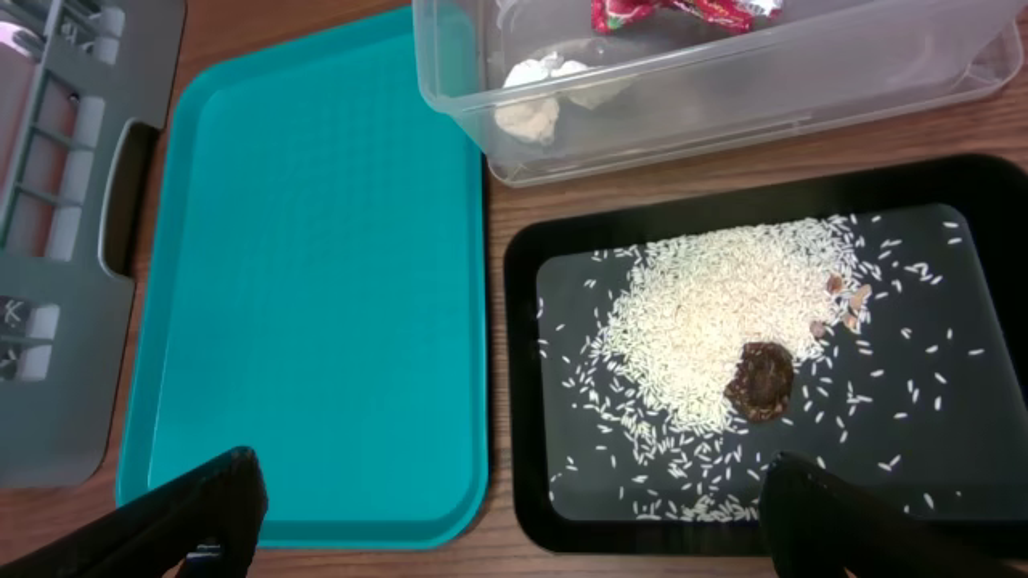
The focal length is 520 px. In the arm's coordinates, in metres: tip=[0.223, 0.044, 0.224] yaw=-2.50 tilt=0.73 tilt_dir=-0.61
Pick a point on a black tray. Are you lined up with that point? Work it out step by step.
Black tray: at (972, 183)
Spot straight below the gripper: (617, 442)
Offset right in the image ≈ 0.192 m
Offset up in the image ≈ 0.131 m
Image right, in the arm's axes = (cos(yaw), sin(yaw)) = (cos(-2.50), sin(-2.50)) = (-0.801, -0.598)
Image up, in the arm's axes = (-sin(yaw), cos(yaw)) = (0.598, -0.801)
Move = offset right × image right + offset up × image up = 0.192 × (-0.801, -0.598) + 0.131 × (0.598, -0.801) = (-0.075, -0.220) m
Goal = tip + move = (0.223, 0.044) + (-0.075, -0.220) = (0.148, -0.176) m
Distance to move = √((-0.075)² + (-0.220)²) = 0.232 m
Lined up (within 0.02 m)? 0.232 ≥ 0.02, so no
